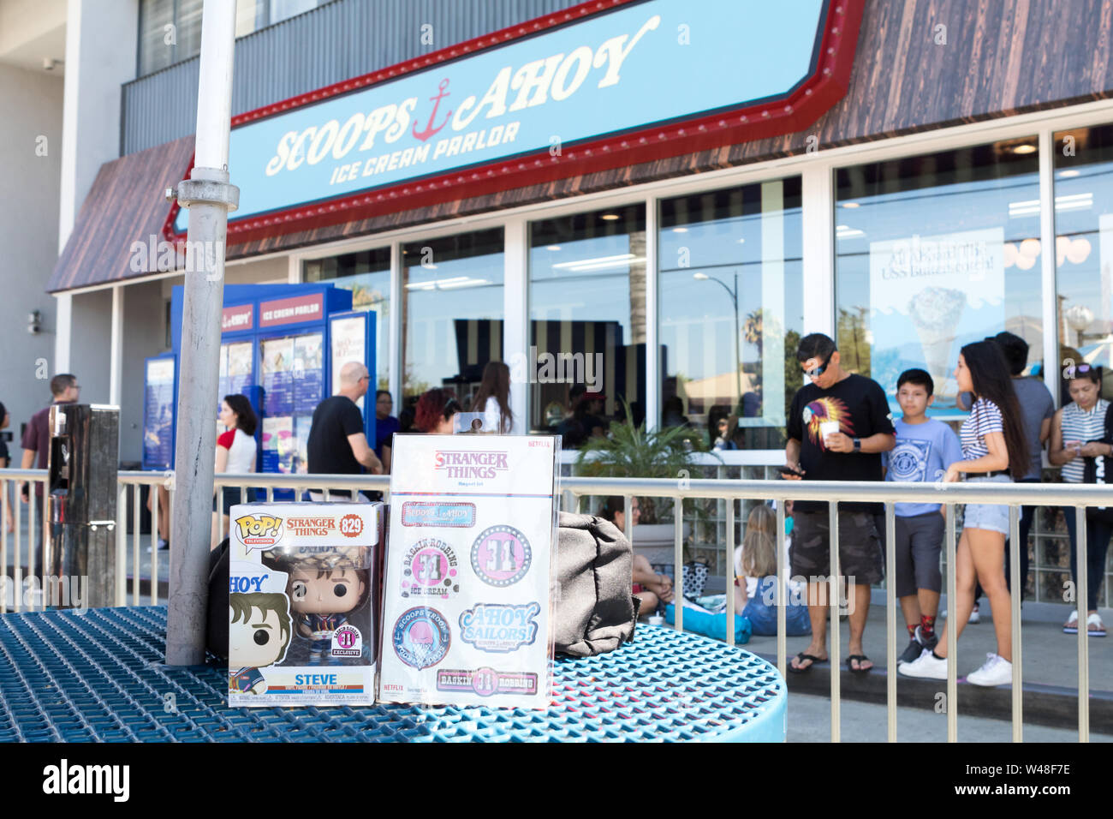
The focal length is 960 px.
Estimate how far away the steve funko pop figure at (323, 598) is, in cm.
173.3
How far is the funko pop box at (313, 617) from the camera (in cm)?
172.9
